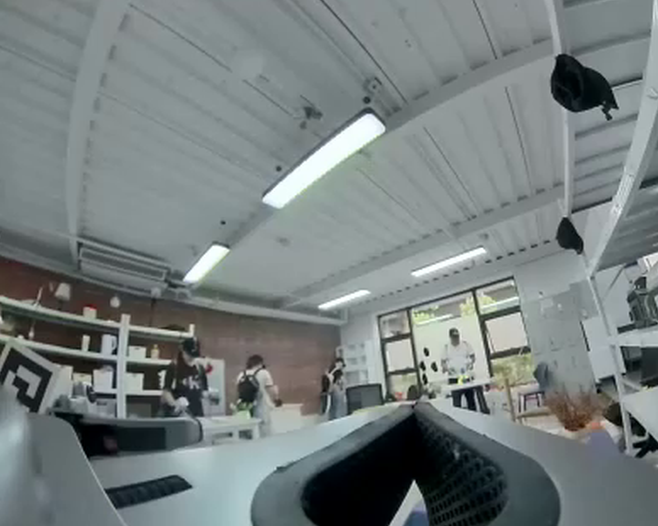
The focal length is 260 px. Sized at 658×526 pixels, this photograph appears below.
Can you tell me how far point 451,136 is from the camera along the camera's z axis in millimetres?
1942

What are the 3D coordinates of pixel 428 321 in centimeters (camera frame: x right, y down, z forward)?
(206.1, 125.6, 506.6)

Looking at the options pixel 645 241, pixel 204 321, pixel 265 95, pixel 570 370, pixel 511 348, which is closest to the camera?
pixel 645 241

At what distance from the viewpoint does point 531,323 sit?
314.9 cm

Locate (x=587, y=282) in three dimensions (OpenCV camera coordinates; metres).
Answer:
(3.979, 0.252, 2.674)

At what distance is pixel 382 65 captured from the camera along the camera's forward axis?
1.494 m

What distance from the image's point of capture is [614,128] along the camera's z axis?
1.855 ft

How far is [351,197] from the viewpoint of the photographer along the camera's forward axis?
2.772 m

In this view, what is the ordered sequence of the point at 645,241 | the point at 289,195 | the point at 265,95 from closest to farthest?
the point at 645,241 < the point at 265,95 < the point at 289,195

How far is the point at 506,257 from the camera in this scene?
3.993 m

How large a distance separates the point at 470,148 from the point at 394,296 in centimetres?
384.9

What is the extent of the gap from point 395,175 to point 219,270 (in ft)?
10.575

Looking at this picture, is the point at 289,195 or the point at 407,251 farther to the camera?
the point at 407,251

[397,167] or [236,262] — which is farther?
[236,262]

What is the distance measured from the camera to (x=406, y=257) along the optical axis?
3.621 meters

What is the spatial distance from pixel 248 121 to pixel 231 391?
399.7cm

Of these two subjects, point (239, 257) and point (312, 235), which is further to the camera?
point (239, 257)

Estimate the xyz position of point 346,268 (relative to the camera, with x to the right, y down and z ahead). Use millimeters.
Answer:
(296, 100, 4444)

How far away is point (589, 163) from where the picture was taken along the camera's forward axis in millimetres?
774

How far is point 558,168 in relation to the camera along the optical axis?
1995 millimetres

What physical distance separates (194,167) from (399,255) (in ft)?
9.115

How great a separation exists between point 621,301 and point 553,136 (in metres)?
3.052

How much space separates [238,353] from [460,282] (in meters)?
4.499
